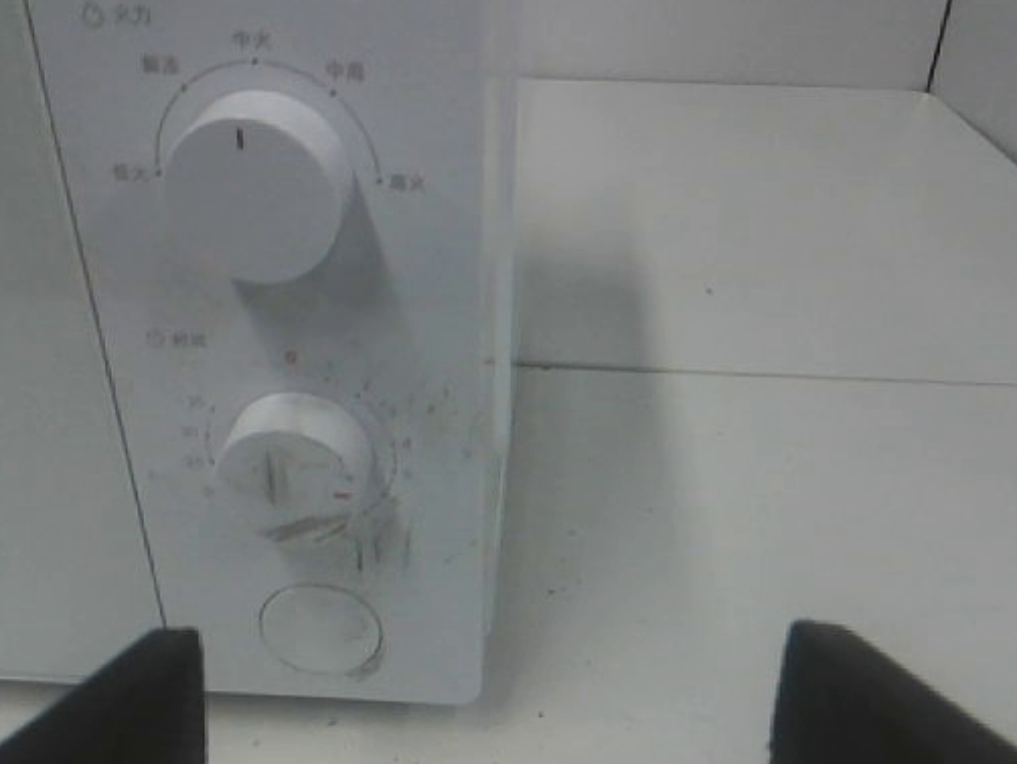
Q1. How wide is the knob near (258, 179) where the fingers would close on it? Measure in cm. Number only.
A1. 3.6

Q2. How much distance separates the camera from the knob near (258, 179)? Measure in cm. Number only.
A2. 20.5

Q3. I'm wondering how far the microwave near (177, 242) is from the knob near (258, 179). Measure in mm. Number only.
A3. 36

